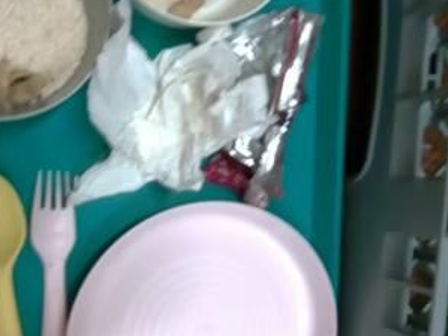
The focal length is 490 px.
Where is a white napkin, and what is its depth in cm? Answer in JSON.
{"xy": [177, 103], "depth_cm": 28.7}
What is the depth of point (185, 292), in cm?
33.3
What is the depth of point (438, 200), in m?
0.282
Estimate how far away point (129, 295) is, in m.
0.321
